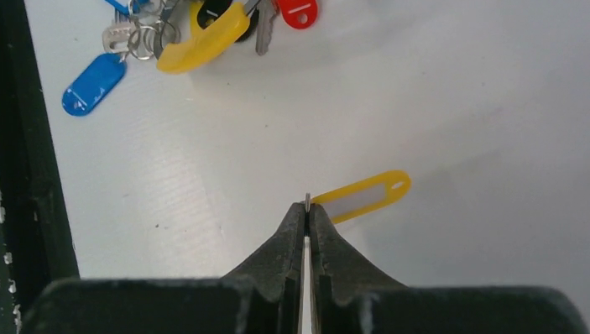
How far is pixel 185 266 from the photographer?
20.6 cm

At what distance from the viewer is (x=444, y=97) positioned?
19.9 centimetres

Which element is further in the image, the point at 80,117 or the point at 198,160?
the point at 80,117

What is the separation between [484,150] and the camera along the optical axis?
0.19 metres

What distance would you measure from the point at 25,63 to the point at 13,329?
0.594 ft

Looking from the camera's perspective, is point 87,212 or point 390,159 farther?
point 87,212

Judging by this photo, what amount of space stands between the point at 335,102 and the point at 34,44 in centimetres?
21.6

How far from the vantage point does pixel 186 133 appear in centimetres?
22.3

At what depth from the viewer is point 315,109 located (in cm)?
21.1

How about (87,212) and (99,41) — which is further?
(99,41)

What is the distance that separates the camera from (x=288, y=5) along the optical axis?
8.39 inches

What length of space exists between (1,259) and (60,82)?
0.385ft

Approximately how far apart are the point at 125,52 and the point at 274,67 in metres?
0.10

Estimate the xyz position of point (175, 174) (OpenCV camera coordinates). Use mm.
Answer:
(-71, 4, 219)

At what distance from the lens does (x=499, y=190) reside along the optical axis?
18.4cm

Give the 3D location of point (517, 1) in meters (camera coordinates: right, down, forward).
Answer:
(0.129, -0.096, 0.203)

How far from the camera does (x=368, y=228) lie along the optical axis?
0.19 m
